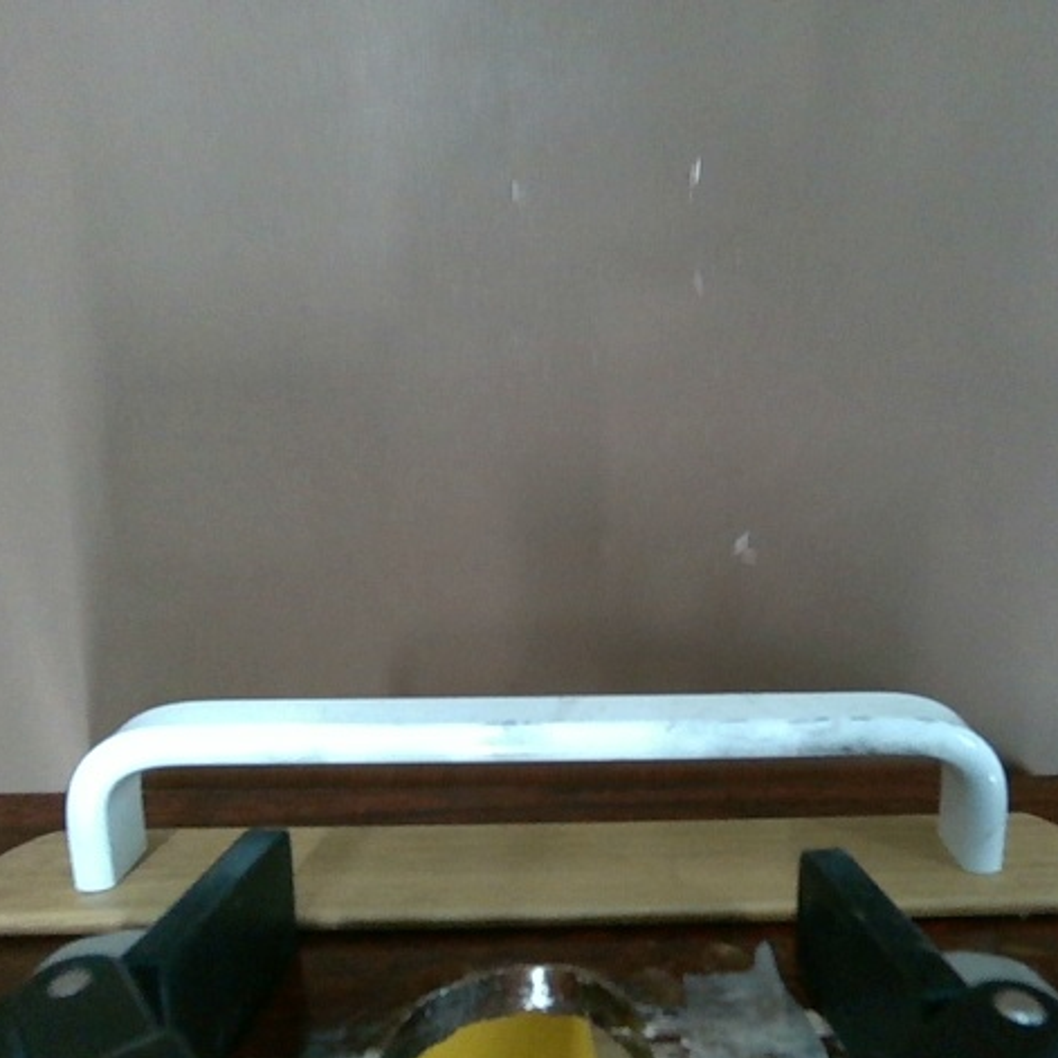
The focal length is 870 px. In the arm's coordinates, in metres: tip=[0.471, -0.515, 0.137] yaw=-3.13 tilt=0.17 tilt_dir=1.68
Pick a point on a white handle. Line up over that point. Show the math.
White handle: at (533, 728)
Where the gripper would land: (567, 620)
Error right in the image ≈ -0.003 m
Error up in the image ≈ 0.022 m (measured in the arm's xy plane; from this camera angle, the point appears below the landing spot)
Image right, in the arm's axes = (cos(yaw), sin(yaw)) = (cos(-3.13), sin(-3.13)) = (-1.000, -0.012)
Image up, in the arm's axes = (-sin(yaw), cos(yaw)) = (0.012, -1.000)
Move = error right × image right + error up × image up = -0.003 × (-1.000, -0.012) + 0.022 × (0.012, -1.000) = (0.003, -0.022) m
New position = tip + move = (0.471, -0.515) + (0.003, -0.022) = (0.474, -0.537) m
Distance to move = √(0.003² + (-0.022)²) = 0.022 m
Lined up before moving (within 0.02 m)? 0.022 ≥ 0.02, so no
